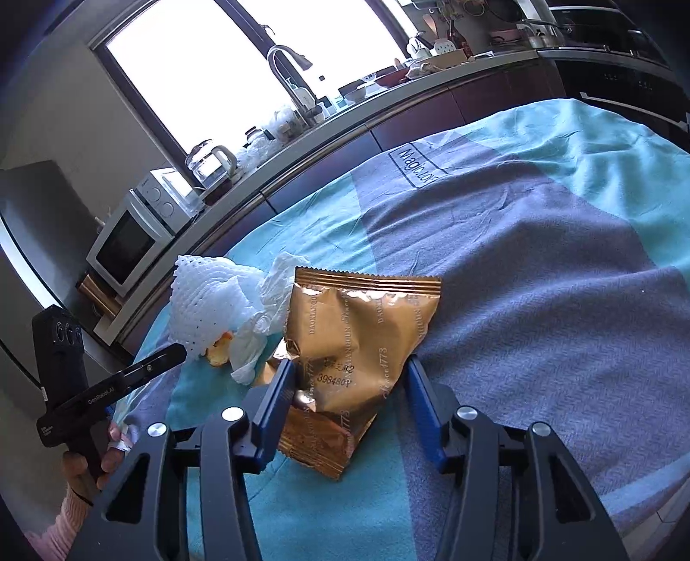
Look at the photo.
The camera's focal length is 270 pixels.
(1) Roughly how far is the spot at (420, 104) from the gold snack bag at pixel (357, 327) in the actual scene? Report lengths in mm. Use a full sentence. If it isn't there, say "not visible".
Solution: Measured in 3D, the distance from the spot at (420, 104) to the gold snack bag at pixel (357, 327) is 786 mm.
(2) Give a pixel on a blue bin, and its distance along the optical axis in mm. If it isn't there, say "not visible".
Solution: not visible
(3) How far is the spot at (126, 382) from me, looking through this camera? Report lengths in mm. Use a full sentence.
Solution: The range from the camera to the spot at (126, 382) is 144 mm.
